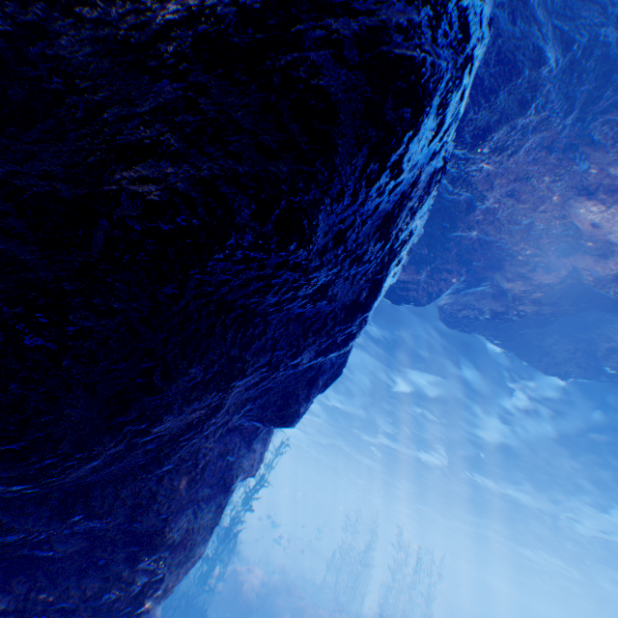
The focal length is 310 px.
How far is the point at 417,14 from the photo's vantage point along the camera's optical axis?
1.28 meters

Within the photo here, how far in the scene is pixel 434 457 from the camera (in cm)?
2334

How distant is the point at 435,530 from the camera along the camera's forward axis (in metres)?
45.9

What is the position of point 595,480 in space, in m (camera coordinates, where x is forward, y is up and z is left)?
(15.61, -8.66, -14.46)

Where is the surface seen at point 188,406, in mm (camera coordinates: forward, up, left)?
(2209, -694, 859)

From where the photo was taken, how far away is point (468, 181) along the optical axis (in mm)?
5395

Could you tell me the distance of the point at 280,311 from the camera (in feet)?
7.05

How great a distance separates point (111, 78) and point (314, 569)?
4489 centimetres

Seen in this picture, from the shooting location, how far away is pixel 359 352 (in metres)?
16.6

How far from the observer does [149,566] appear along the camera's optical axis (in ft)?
10.3

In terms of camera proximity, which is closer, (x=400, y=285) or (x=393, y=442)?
(x=400, y=285)

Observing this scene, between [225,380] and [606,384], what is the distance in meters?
13.9

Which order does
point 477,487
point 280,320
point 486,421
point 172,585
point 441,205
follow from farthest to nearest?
point 477,487, point 486,421, point 441,205, point 172,585, point 280,320

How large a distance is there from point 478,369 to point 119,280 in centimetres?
1455

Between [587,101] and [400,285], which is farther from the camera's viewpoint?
[400,285]

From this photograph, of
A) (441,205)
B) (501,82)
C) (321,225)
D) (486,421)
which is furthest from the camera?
(486,421)

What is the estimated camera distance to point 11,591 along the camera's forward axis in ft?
8.51

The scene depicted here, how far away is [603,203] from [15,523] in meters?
8.14

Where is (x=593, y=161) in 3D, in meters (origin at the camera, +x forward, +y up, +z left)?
(5.01, 2.39, -4.61)

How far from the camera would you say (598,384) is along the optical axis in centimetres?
1084

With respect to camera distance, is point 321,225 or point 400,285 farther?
point 400,285

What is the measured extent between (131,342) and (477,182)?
593cm

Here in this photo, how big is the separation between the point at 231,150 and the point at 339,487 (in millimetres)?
64414
